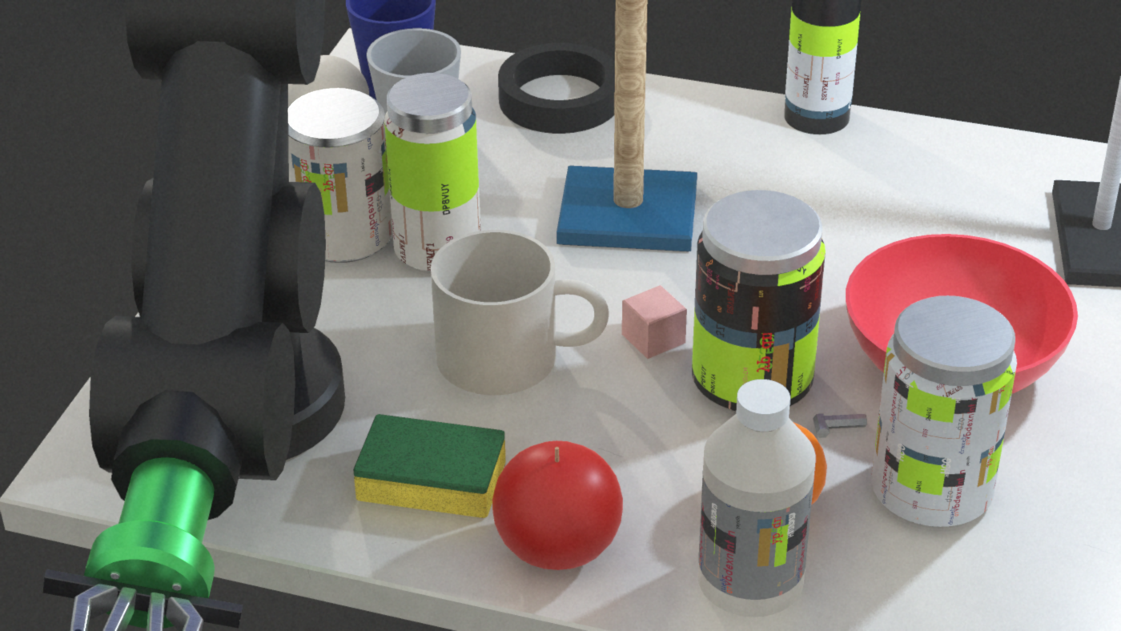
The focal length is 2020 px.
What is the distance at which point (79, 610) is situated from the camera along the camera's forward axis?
1088mm

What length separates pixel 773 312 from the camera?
1.30 m

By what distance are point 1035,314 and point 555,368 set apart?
0.34m

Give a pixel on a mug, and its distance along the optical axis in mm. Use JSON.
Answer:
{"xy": [505, 329], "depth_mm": 1343}

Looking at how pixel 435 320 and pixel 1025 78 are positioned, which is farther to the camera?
pixel 1025 78

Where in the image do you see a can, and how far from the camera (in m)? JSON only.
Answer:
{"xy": [343, 168], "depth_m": 1.439}

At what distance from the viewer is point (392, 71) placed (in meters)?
1.60

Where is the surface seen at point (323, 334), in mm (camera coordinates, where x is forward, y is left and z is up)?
(1379, 162, -13)

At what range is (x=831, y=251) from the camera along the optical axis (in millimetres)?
1502

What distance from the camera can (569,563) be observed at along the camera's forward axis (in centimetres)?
122.0

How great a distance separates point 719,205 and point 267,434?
33.6 centimetres

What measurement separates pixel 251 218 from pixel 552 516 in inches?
10.01

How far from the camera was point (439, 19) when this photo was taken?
3.08 m

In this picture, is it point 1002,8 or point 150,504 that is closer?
point 150,504

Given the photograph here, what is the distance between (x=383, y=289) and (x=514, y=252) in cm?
12.2

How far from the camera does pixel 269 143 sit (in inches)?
48.49

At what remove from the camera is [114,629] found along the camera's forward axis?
1.08 m

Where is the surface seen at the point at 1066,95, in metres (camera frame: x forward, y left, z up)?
(2.896, -0.725, 0.315)

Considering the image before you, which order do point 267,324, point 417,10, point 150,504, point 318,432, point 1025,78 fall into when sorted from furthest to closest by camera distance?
point 1025,78, point 417,10, point 318,432, point 267,324, point 150,504
